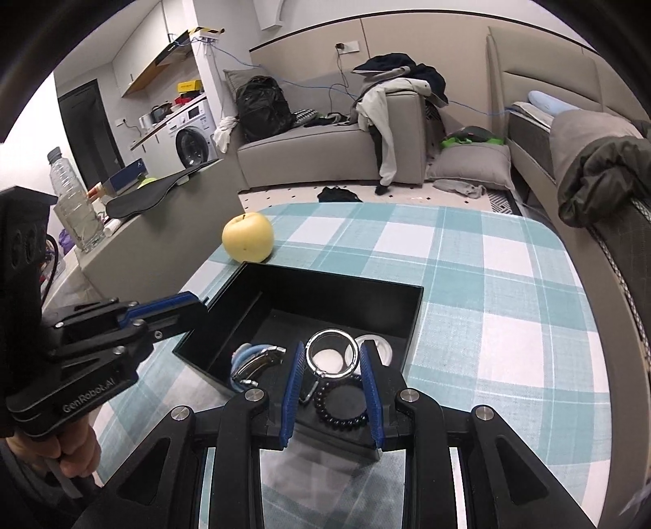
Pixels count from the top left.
Operator: How far from the camera would you say the point at (455, 443) is? [cm] Format: JSON
Robot: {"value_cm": 6}
Operator: Out of the point at (177, 276) and the point at (439, 181), which is closer in? Format: JSON
Robot: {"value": "point at (177, 276)"}
Operator: Depth estimate for the point at (274, 81), please. [cm] Format: JSON
Robot: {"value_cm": 120}
Operator: Which object has the greater depth, the point at (311, 208) or the point at (547, 309)? Format: JSON
Robot: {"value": "point at (311, 208)"}
Operator: Would you say the point at (284, 292) sits under 36 centimetres away from the camera? Format: JSON
Robot: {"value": true}
Operator: The point at (439, 181) to the point at (274, 81), how far? [cm] Format: JSON
Robot: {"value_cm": 122}
Operator: Kindly provide the distance between the point at (284, 292) and the point at (547, 309). [cm] Format: JSON
Robot: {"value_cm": 29}
